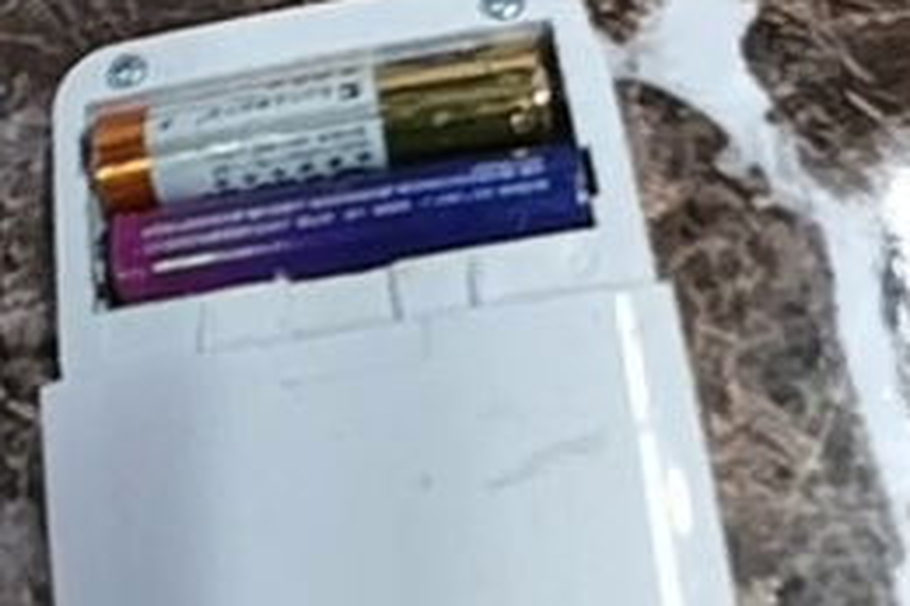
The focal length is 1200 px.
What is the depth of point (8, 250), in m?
0.12
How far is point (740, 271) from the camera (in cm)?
11.4
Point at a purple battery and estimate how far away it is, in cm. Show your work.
Location: (355, 225)
Opposite edges: (111, 262), (584, 188)
Apparent span = √((584 - 111)² + (262 - 188)²) = 479 px
Physical span ≈ 4.2 cm
Depth = focal length · physical span / apparent span = 1200 · 4.2 / 479 = 10.5 cm
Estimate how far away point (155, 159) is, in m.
0.11
